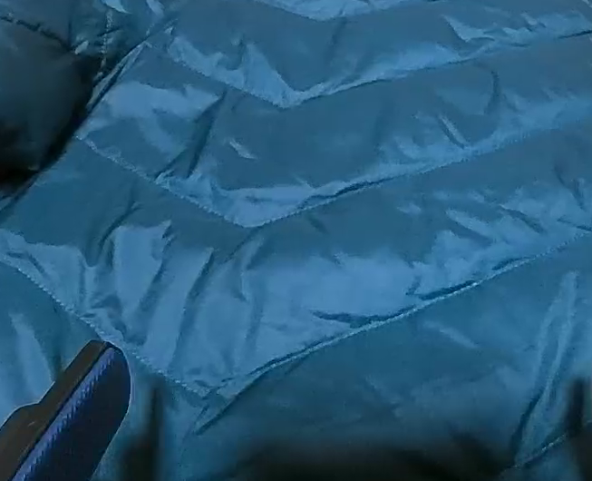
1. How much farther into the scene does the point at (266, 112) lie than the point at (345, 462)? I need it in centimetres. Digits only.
7.9
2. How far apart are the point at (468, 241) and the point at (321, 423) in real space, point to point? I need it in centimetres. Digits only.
6.7
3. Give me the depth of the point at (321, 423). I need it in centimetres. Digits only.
13.0
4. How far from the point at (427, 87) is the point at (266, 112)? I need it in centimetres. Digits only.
6.3
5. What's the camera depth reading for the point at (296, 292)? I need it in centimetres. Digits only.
15.3
